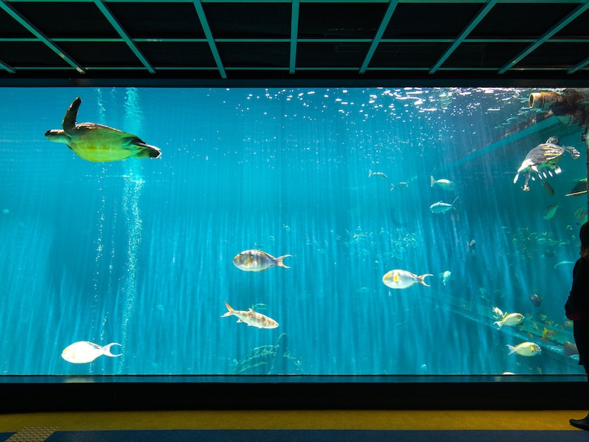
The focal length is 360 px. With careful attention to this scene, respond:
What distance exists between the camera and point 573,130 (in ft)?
17.3

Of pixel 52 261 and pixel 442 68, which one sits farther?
pixel 52 261

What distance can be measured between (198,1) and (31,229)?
300 inches

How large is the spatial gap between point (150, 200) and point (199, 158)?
4.80 ft

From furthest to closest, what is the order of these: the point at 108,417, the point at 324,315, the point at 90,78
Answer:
1. the point at 324,315
2. the point at 90,78
3. the point at 108,417

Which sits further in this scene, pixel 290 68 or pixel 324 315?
pixel 324 315

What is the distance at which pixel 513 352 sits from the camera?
6.31 meters

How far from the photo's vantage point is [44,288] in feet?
27.6

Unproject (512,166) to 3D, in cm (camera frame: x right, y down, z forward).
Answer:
(415, -104, 697)

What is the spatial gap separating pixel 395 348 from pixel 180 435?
6.54 meters

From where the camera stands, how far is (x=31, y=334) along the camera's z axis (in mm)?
9750

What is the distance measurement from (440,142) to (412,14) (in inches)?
195

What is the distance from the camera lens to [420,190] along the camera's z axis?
8288 mm

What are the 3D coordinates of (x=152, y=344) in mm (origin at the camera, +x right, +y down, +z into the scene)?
(-3726, 3210, 9121)

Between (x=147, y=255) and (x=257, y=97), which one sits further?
(x=147, y=255)

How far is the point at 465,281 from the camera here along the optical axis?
281 inches

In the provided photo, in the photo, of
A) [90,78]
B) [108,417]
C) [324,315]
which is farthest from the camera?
[324,315]

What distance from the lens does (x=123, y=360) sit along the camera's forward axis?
8.24 m

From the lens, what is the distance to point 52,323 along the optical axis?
11.0 meters

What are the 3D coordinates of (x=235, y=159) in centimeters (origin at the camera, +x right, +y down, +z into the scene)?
(-135, -139, 798)

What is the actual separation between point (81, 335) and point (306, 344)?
626cm

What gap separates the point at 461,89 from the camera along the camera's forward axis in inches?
301

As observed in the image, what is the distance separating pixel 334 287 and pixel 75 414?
5.30 meters
